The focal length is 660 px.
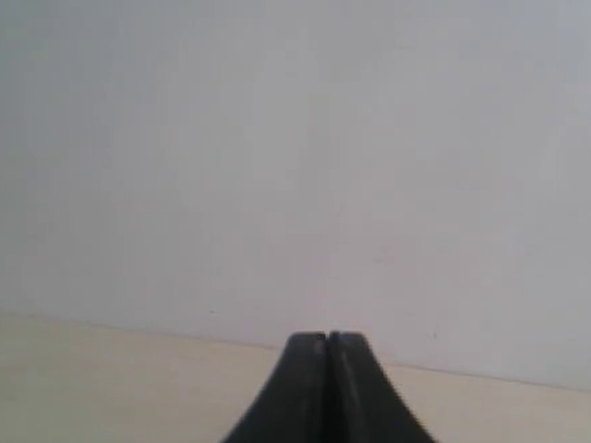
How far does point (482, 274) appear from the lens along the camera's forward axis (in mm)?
707

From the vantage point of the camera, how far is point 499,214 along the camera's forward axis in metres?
0.679

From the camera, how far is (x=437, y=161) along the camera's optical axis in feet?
2.157

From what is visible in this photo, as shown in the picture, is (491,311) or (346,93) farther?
(491,311)

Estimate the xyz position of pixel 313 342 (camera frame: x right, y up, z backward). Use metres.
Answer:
(0.003, -0.020, -0.110)

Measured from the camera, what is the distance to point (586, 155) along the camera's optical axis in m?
0.657

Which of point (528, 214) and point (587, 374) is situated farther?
point (587, 374)

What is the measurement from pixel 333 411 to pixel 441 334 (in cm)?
67.0

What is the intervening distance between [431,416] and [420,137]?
0.280 metres

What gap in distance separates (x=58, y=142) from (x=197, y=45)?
16.4 cm

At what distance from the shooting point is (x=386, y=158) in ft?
2.152

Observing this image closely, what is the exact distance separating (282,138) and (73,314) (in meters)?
0.293

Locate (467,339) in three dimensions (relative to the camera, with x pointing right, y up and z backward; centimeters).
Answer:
(19.3, -13.2, -73.9)

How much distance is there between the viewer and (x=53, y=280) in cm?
70.3

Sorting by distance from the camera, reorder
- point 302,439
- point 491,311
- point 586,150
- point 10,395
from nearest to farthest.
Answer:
point 302,439 → point 10,395 → point 586,150 → point 491,311

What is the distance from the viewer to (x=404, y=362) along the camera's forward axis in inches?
29.59

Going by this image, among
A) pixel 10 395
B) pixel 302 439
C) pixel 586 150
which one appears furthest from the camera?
pixel 586 150

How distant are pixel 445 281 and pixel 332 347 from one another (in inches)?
24.51

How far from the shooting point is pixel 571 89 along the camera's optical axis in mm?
631

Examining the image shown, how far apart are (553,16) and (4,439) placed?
0.594 meters

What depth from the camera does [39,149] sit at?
648 mm

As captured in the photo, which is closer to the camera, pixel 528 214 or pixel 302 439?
pixel 302 439

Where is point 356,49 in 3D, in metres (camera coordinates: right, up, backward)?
(0.057, 0.161, -0.614)
